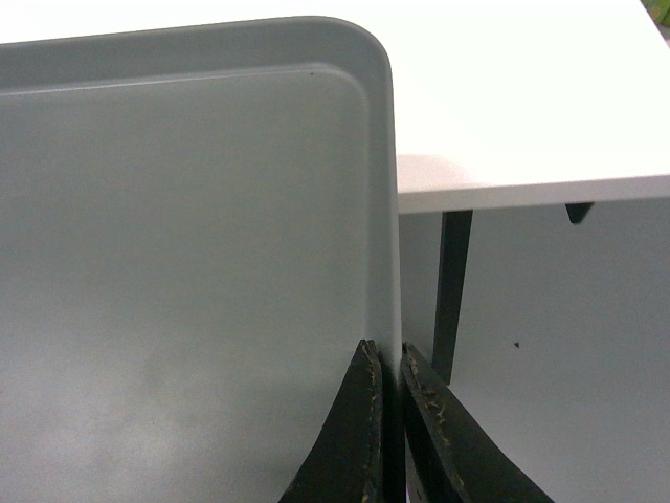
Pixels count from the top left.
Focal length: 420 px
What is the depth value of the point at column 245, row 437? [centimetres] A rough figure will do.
approximately 10 centimetres
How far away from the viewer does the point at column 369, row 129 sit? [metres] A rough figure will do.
approximately 0.15 metres
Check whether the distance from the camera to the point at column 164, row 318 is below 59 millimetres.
no
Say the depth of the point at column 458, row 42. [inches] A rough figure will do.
approximately 12 inches
